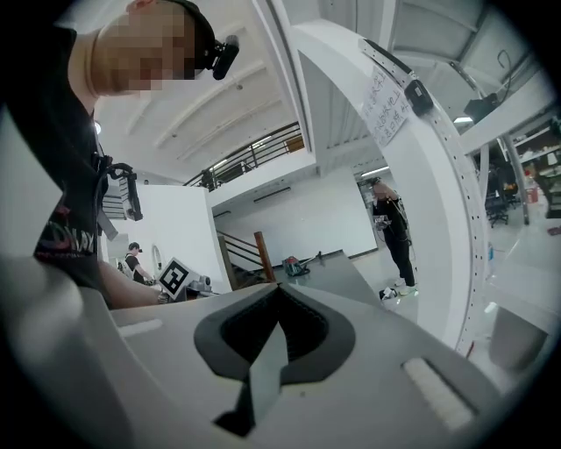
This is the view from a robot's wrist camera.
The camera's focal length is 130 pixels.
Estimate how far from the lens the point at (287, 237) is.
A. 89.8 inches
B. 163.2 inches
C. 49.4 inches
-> B
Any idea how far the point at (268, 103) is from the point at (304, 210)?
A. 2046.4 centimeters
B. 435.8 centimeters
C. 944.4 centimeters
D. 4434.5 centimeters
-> B
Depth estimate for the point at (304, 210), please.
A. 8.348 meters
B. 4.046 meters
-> B
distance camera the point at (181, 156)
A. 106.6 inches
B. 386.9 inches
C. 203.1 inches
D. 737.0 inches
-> C
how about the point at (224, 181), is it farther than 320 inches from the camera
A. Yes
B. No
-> B
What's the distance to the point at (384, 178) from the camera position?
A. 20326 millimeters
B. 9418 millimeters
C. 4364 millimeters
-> C
